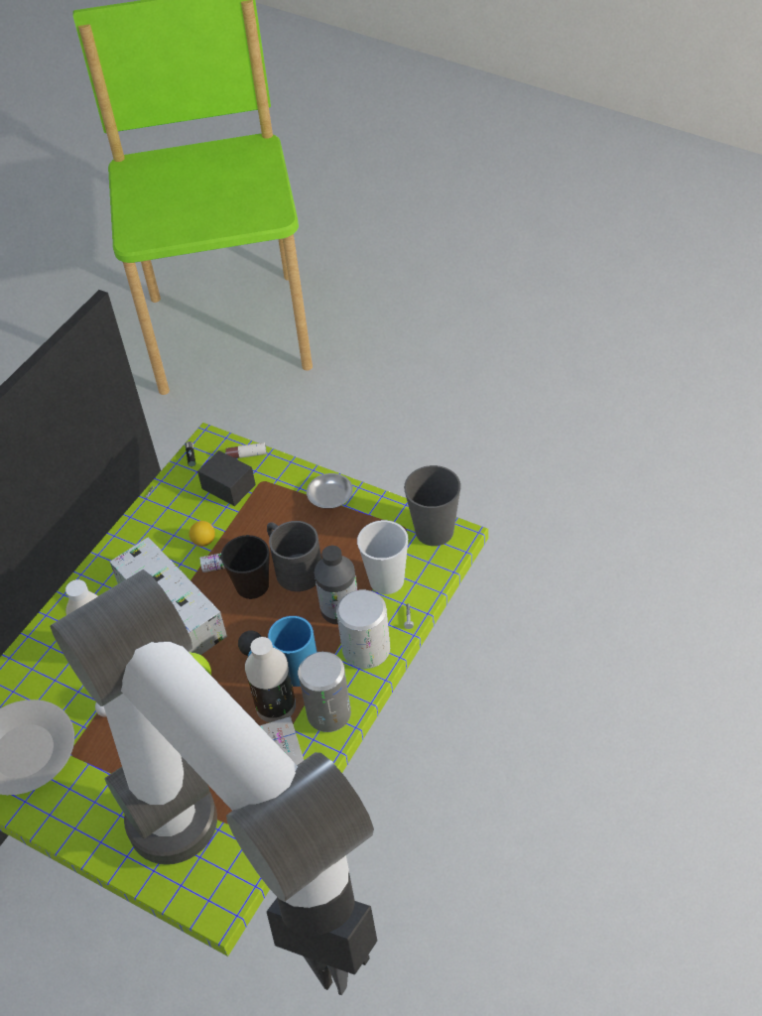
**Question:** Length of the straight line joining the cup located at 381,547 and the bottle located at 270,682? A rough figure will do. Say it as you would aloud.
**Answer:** thirty-three centimetres

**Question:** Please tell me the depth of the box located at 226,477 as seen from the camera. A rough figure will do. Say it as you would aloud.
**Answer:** two hundred twelve centimetres

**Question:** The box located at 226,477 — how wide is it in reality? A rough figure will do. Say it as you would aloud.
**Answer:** nine centimetres

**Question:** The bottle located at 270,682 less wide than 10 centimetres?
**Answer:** yes

